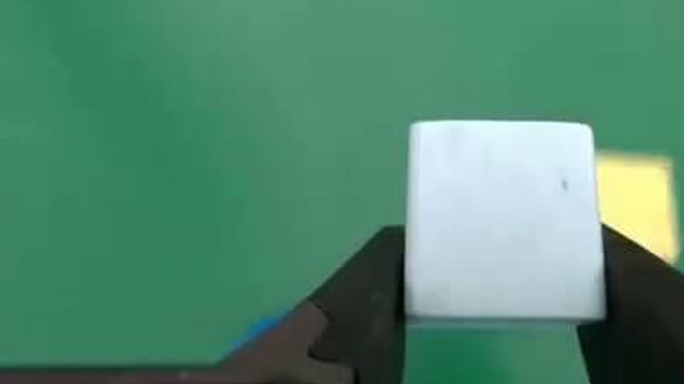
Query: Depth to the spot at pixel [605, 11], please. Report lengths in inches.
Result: Looks like 7.8 in.
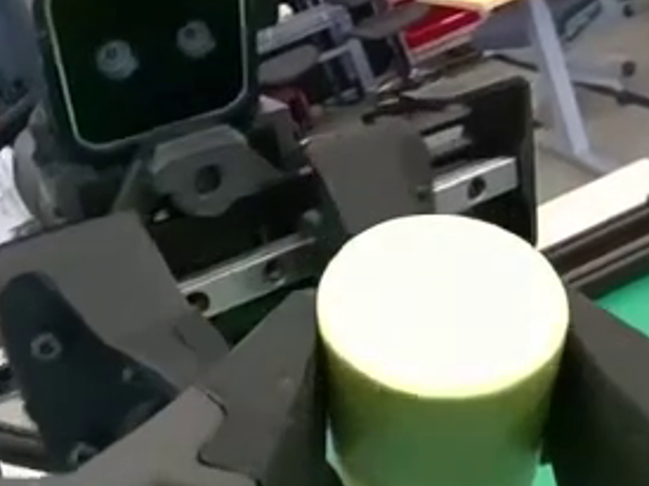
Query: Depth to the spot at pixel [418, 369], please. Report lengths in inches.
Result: Looks like 3.3 in.
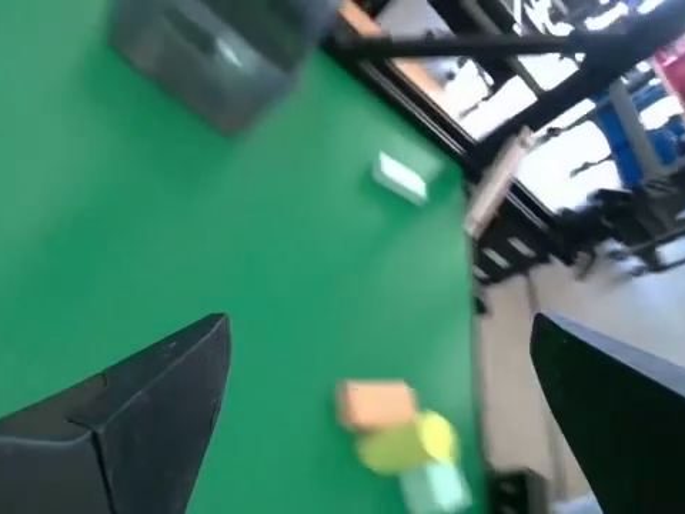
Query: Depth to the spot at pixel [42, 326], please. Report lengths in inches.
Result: Looks like 8.6 in.
